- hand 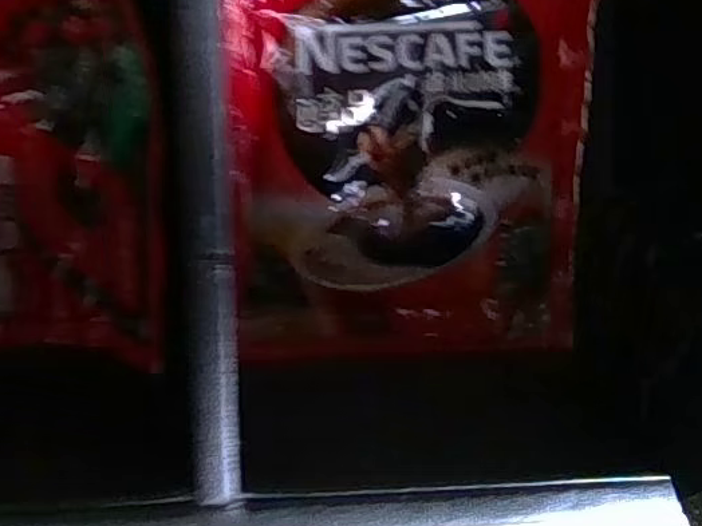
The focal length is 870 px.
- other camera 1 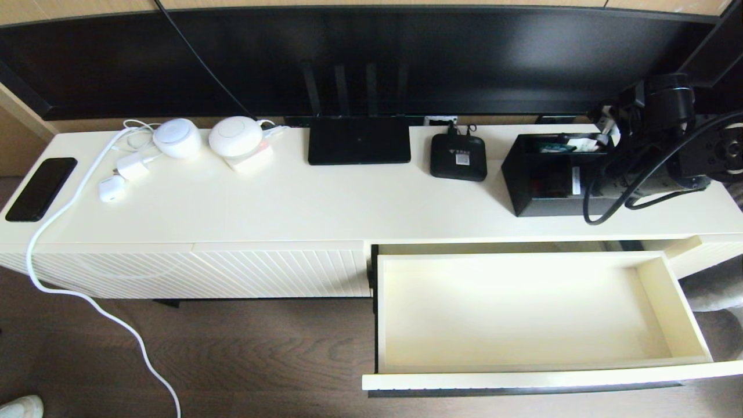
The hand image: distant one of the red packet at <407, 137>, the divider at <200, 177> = The red packet.
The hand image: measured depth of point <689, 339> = 0.107 m.
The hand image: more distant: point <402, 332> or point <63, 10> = Point <402, 332>.
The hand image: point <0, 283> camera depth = 0.140 m.
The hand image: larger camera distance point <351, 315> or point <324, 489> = Point <351, 315>.
